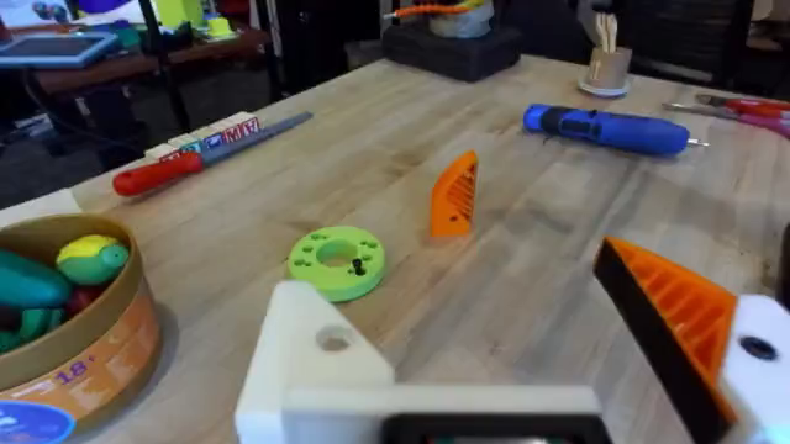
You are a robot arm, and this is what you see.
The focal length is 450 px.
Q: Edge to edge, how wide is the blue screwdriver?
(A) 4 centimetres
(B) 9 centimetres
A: (A)
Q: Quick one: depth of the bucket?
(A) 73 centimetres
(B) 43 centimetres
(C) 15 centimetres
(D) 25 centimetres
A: (D)
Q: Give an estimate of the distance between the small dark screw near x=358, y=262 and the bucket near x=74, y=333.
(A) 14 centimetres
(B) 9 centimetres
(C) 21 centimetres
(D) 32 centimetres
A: (C)
